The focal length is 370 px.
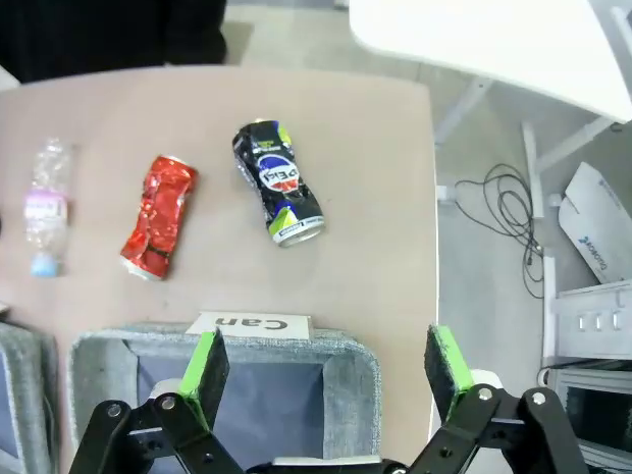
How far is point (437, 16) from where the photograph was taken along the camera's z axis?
502mm

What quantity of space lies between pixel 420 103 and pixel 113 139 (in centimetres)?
39.9

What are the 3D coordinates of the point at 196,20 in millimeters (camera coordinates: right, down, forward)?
(-199, -360, 521)

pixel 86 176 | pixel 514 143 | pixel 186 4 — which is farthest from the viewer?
pixel 514 143

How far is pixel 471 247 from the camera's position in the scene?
1306 mm

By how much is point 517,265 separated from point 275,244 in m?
1.241

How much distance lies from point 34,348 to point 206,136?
12.60 inches

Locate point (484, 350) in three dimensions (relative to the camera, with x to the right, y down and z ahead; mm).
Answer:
(621, 415, 1221)

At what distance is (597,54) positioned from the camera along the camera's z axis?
53.8 cm

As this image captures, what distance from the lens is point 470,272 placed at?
4.210ft

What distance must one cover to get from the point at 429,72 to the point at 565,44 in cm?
100.5

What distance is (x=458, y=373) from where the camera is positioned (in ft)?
0.334

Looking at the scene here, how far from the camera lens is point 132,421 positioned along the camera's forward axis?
0.266ft

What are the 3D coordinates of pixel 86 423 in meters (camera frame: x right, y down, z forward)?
(-0.224, 0.180, 0.277)

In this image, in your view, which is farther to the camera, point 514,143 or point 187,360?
point 514,143

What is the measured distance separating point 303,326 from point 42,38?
0.550 metres

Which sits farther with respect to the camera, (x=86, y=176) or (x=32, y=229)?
(x=86, y=176)

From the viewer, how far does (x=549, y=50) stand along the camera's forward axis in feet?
1.692

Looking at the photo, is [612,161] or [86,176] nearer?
[86,176]

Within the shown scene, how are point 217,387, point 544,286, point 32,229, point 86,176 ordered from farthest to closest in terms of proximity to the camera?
point 544,286 > point 86,176 > point 32,229 > point 217,387

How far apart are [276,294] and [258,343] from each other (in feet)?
0.313

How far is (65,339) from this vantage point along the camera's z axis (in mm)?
355

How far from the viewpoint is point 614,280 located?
1286 millimetres
